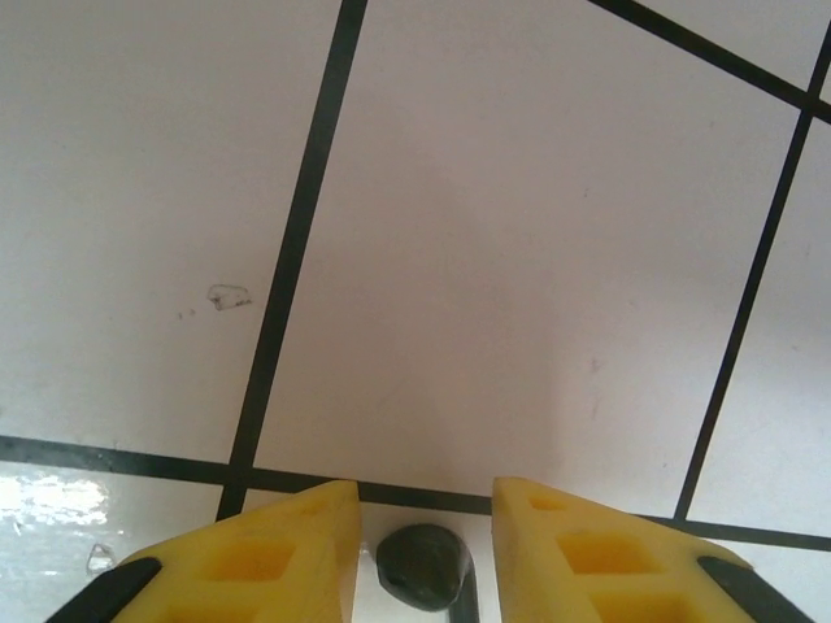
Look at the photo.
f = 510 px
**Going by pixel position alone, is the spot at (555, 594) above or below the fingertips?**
below

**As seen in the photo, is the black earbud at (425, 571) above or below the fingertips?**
below

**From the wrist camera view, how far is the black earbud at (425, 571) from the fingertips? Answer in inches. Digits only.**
0.5

